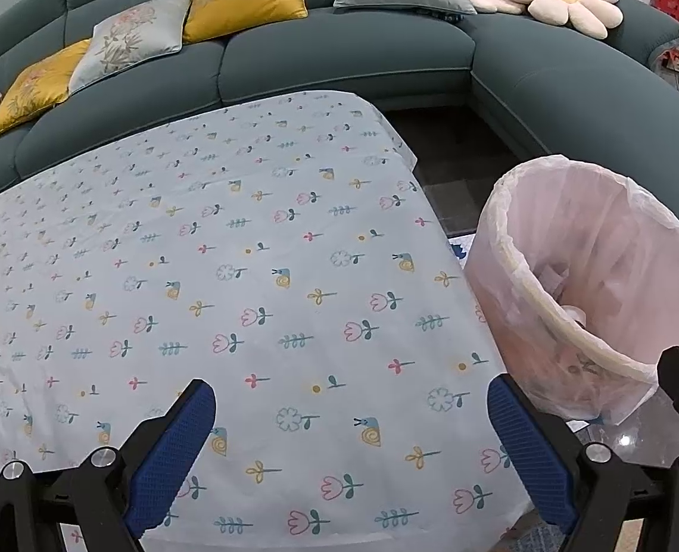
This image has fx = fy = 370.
The distance from the camera to the point at [252, 371] is 24.3 centimetres.
Given the pale floral tablecloth located at [205, 270] and the curved teal sofa located at [574, 86], the farther one from the lens is the curved teal sofa.
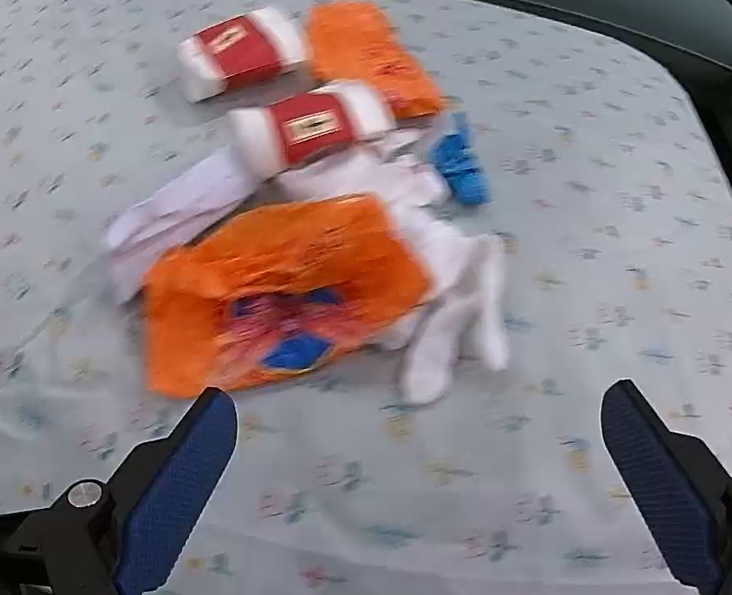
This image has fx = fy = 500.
The distance from the camera to the point at [477, 324] is 26.4 centimetres.
Given the point at [660, 401] and the point at [41, 471], the farther one from the lens is the point at [660, 401].
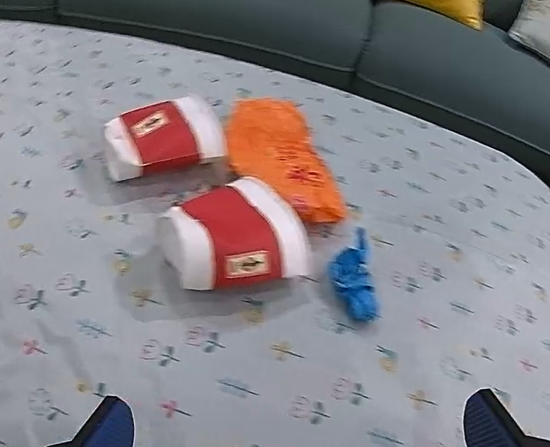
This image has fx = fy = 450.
The distance from the camera to the point at [478, 343] is 31.1 centimetres.
Given the point at [469, 370] and the point at [354, 111], the farther one from the lens is the point at [354, 111].
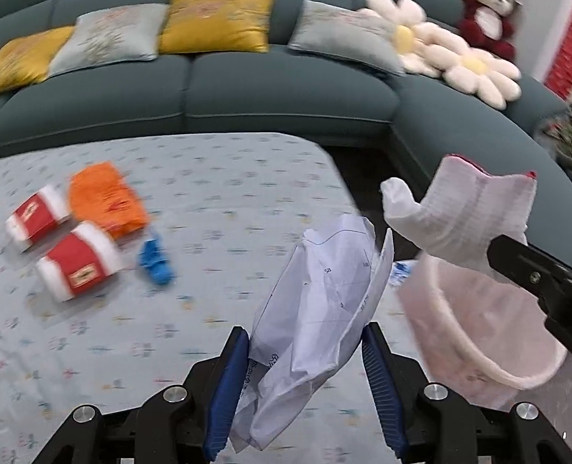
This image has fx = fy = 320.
The distance from the camera to the bin located at [484, 338] is 46.5 centimetres.
Given the patterned table located at [42, 354] and the orange wrapper located at [107, 200], the farther one from the lens is the orange wrapper.
